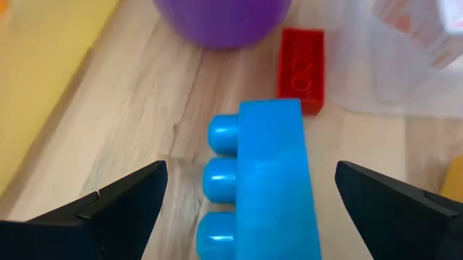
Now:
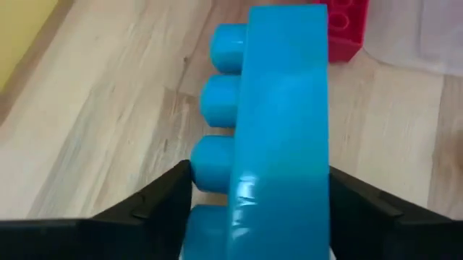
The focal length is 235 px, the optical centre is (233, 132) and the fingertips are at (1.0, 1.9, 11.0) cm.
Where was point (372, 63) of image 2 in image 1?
[339, 111]
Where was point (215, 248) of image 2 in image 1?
out of view
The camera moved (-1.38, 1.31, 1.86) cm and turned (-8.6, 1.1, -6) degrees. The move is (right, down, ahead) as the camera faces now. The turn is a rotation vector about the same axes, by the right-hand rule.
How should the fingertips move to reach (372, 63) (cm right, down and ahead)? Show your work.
In image 1: (339, 111)
Lens distortion: small
Corrected for the turn = (339, 111) rotated by (8.6, -1.1, 6) degrees = (339, 86)
Parallax in x = 339 − 372 = -33 px
Pixels from centre = 339 − 233 = 106 px
Depth = (focal length × move right − pixels from centre × move ahead) / parallax = (235 × (-1.38) − 106 × 1.86) / (-33) = (-324.3 − 197.16) / (-33) = -521.46 / (-33) = 15.8 cm
Right of the camera ≈ 9.5 cm
Down from the camera ≈ -4.7 cm
From the fingertips = (right, down, depth) − fingertips = (9.5, -4.7, 15.8) − (1.0, 1.9, 11.0) = (8.5, -6.6, 4.8) cm
Is that point where the fingertips would close? no
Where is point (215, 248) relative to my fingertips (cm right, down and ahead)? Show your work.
In image 1: out of view, so can't triangulate
Depth by eye ≈ 9.1 cm
Right of the camera = (x − centre x) × depth / focal length = (215 − 233) × 9.1 / 235 = -0.7 cm
Down from the camera = (y − centre y) × depth / focal length = (248 − 132) × 9.1 / 235 = 4.5 cm
From the fingertips = (right, down, depth) − fingertips = (-0.7, 4.5, 9.1) − (1.0, 1.9, 11.0) = (-1.7, 2.6, -1.9) cm
Is that point where the fingertips would close? no
